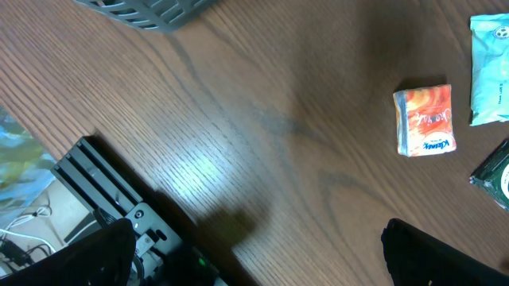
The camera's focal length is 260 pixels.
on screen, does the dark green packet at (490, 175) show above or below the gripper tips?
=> above
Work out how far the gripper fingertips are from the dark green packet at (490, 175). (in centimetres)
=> 32.6
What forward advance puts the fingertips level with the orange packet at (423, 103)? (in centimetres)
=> 19.0
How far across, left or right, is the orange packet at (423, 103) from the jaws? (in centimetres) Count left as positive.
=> -17.5
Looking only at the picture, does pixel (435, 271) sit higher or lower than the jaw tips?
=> lower
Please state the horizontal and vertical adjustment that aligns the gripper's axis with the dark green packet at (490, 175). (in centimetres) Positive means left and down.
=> [-26.3, 8.6]
